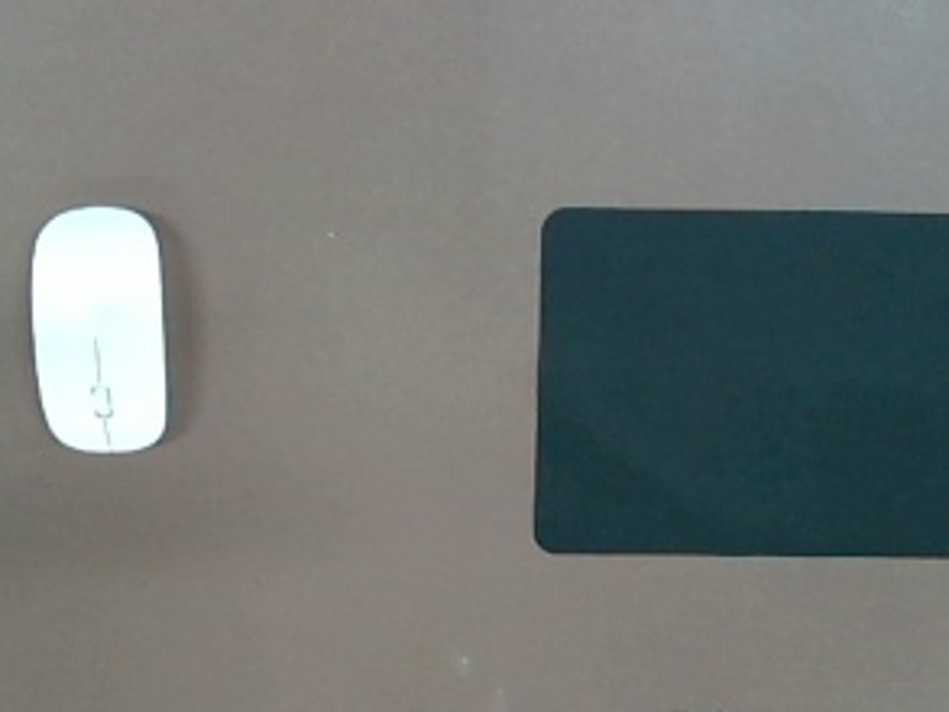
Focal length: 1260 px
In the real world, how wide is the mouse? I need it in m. 0.060 meters.
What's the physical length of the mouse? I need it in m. 0.111 meters.
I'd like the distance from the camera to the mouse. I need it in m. 0.561 meters.
